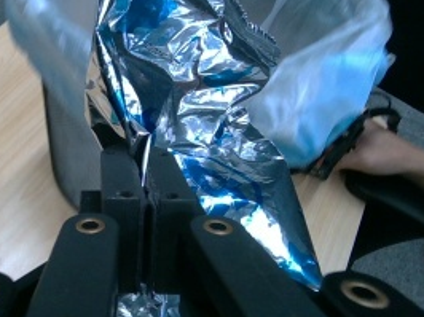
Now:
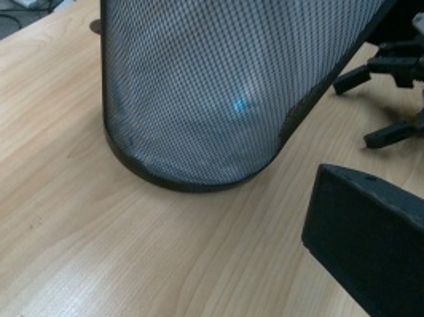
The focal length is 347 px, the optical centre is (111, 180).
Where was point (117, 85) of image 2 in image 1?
[60, 159]
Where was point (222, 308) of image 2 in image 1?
out of view
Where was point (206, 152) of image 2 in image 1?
hidden
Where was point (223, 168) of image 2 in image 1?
hidden
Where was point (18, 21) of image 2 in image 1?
out of view
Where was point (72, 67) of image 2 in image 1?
[23, 97]
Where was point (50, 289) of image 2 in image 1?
out of view
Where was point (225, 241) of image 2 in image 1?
hidden
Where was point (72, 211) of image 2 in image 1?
[26, 251]
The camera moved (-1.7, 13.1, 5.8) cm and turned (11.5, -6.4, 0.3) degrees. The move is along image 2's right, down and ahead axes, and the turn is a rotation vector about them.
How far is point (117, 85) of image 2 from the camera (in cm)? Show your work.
In image 1: (60, 159)
Lens distortion: small
Without the rotation = (60, 159) rotated by (-11.5, 6.4, -0.3) degrees = (99, 229)
Parallax in y = 229 - 85 = 144 px
Pixels from centre = 229 - 180 = 49 px
Depth = (focal length * move down - pixels from centre * move ahead) / parallax = (347 * 13.1 - 49 * 5.8) / 144 = (4545.7 - 284.2) / 144 = 4261.5 / 144 = 29.6 cm
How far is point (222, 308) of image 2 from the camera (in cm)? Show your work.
In image 1: out of view, so can't triangulate
Estimated depth: about 27.4 cm
